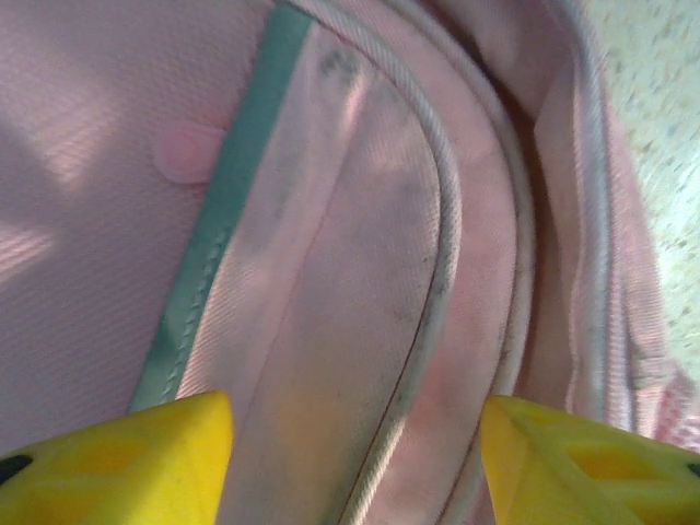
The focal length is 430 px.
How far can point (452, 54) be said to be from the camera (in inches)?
4.28

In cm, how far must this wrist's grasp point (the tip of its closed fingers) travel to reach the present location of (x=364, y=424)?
0.3

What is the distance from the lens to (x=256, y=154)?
88 mm

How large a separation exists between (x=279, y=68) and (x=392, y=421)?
0.078 m

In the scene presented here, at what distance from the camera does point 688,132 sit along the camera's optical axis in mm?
152

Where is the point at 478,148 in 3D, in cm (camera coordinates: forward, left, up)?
(10.8, -3.3, 2.9)

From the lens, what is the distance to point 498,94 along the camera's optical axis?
0.110 metres

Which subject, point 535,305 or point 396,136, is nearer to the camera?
point 396,136

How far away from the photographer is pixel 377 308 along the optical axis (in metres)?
0.090

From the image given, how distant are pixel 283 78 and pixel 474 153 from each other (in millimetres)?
51

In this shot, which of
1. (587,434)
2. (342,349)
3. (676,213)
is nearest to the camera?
(587,434)

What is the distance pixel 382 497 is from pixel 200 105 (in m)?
0.103

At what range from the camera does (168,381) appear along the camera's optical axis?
0.309ft

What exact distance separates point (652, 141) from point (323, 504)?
164mm

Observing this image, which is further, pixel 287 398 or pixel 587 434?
pixel 287 398

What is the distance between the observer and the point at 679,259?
15.6cm

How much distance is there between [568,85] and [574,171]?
0.062ft

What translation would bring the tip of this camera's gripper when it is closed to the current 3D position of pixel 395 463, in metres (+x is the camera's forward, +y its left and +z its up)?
(0.012, -0.010, -0.016)

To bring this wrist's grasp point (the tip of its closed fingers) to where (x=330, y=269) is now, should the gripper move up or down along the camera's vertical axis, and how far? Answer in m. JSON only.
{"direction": "up", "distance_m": 0.033}

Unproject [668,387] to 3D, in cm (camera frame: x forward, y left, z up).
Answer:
(10.5, -7.9, -3.1)

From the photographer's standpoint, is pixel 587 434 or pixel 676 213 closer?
pixel 587 434

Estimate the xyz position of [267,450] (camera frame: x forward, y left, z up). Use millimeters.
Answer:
(99, 19, -44)

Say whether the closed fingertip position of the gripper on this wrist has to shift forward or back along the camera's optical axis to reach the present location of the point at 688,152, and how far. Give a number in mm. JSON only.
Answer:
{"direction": "forward", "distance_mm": 59}

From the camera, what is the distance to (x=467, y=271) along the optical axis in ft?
0.346

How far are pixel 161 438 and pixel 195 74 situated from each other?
2.90 inches

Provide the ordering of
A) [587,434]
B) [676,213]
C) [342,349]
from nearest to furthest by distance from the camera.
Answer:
1. [587,434]
2. [342,349]
3. [676,213]

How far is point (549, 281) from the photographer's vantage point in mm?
107
